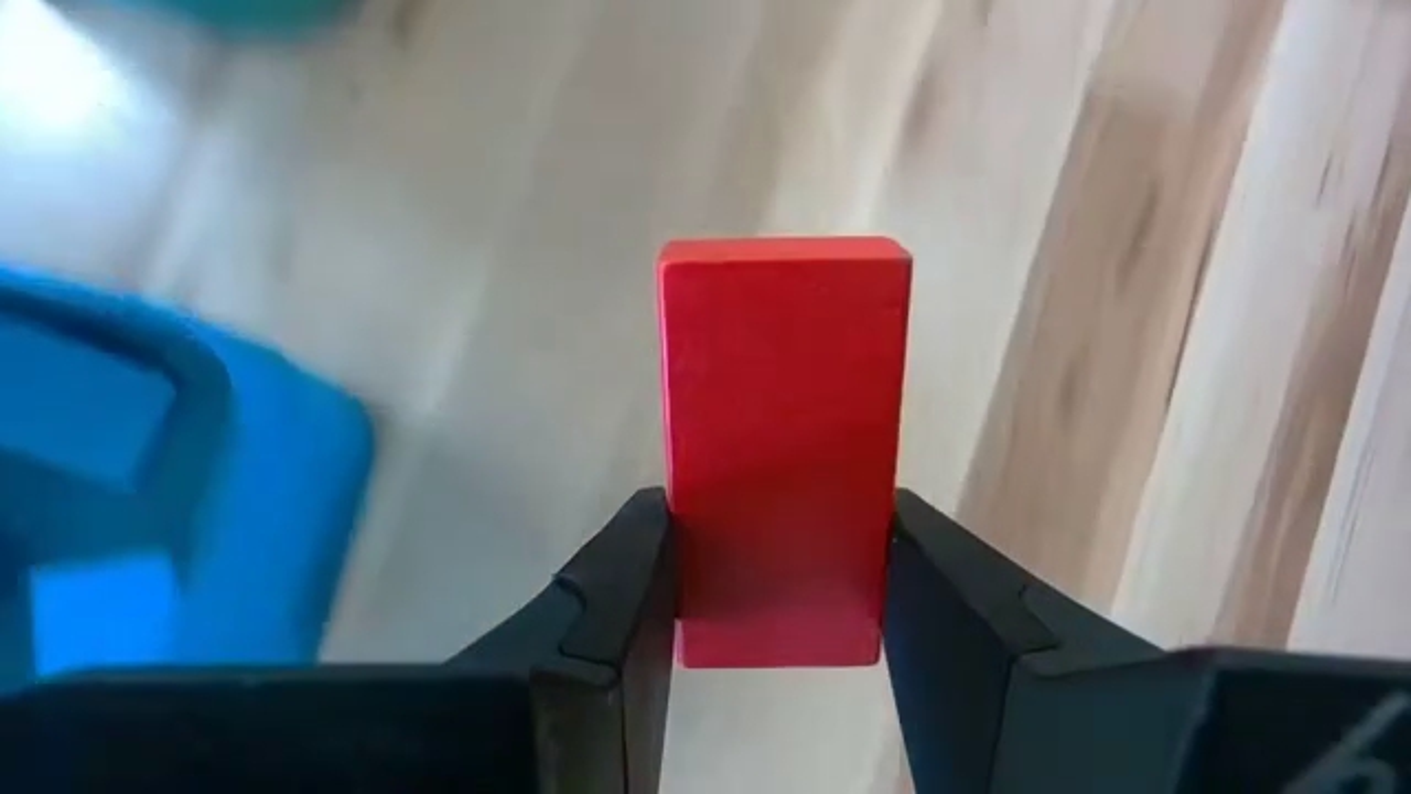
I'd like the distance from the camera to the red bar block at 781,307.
Maybe 8.1 centimeters.

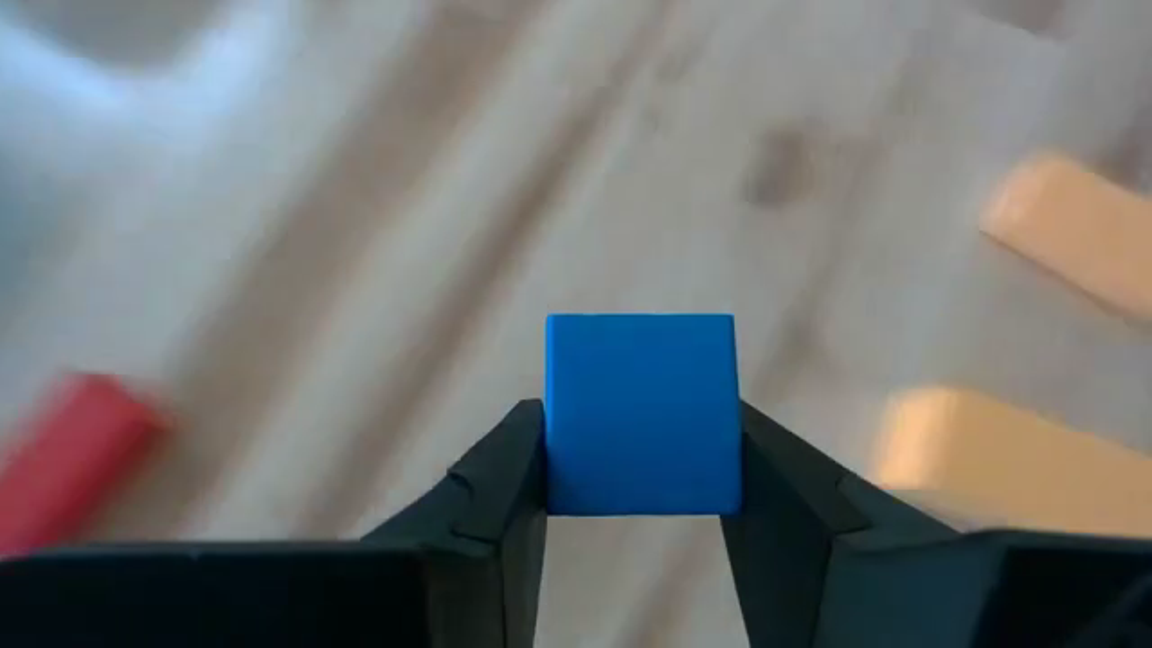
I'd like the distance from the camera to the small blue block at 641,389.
Maybe 8.7 centimeters.

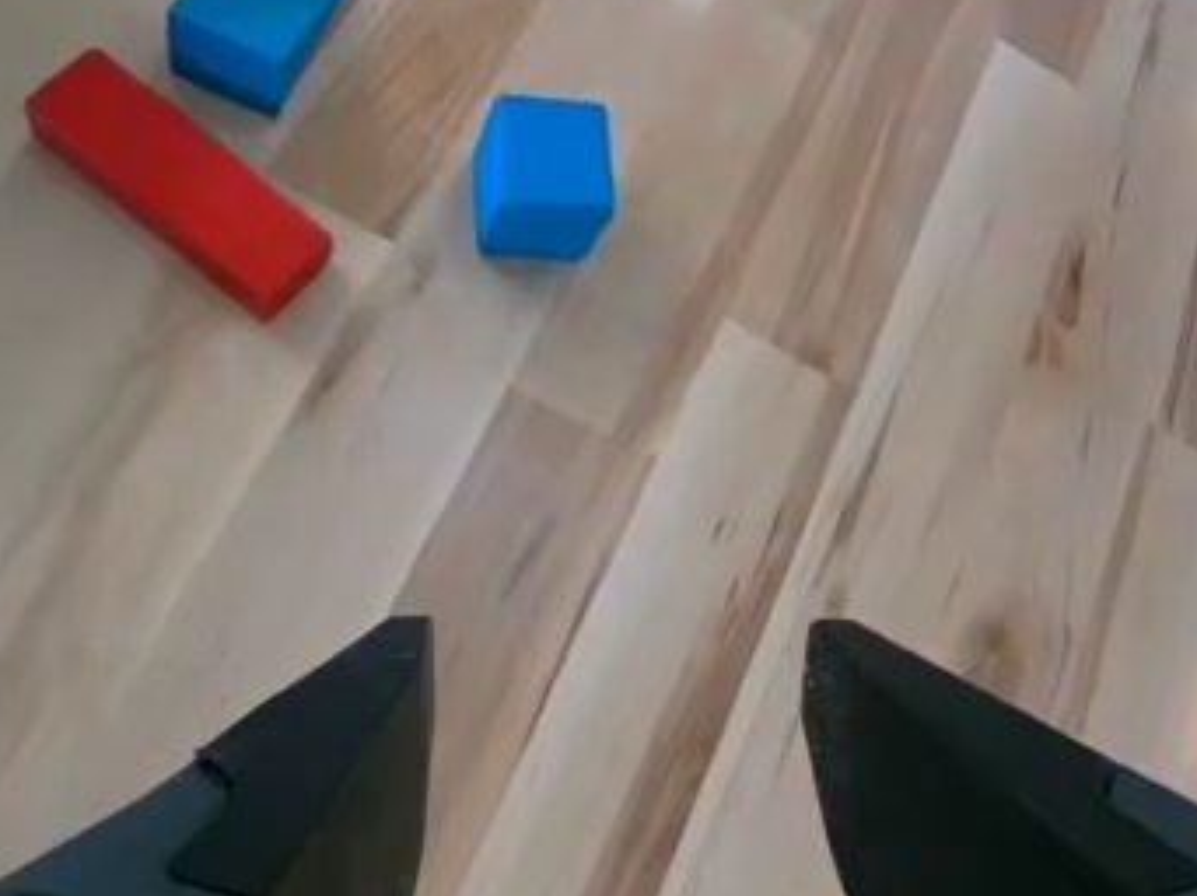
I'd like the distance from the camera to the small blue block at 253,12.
Maybe 28.2 centimeters.

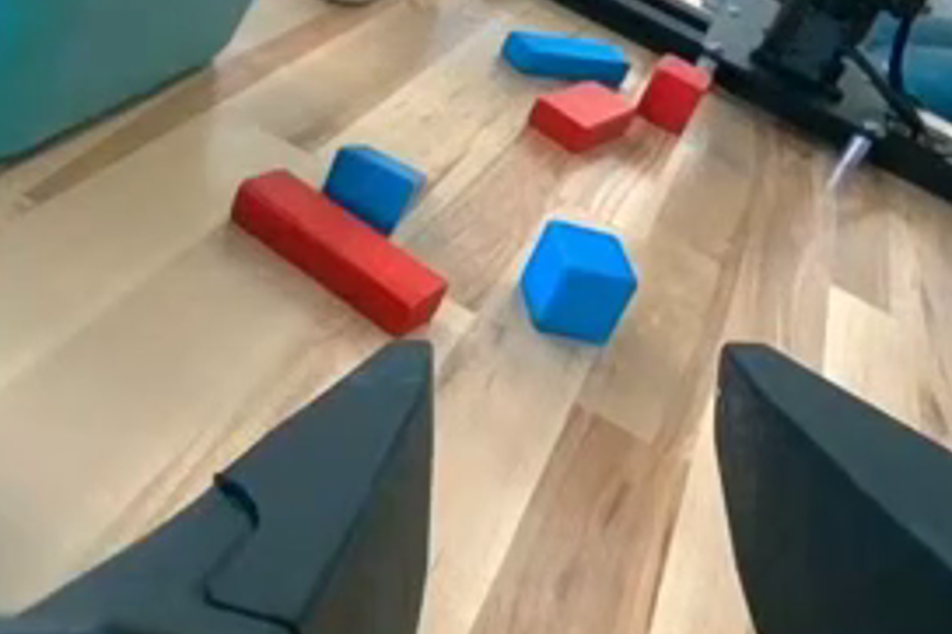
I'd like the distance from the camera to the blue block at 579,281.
Maybe 39.9 centimeters.

